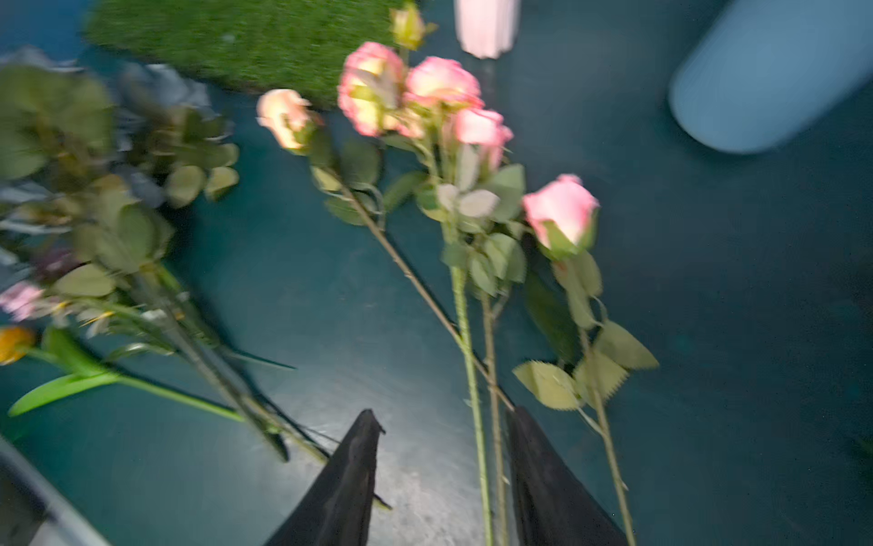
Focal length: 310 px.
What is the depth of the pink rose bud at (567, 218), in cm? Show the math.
True size ≈ 4.8 cm
Opposite edges: (548, 185), (580, 241)
Size in pixels = √((580 − 548)² + (241 − 185)²) = 64 px
Distance = focal length × true size ÷ size in pixels = 310 × 4.8 ÷ 64 = 23.2 cm
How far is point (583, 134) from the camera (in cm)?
29.8
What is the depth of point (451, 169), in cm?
26.8
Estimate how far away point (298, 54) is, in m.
0.367
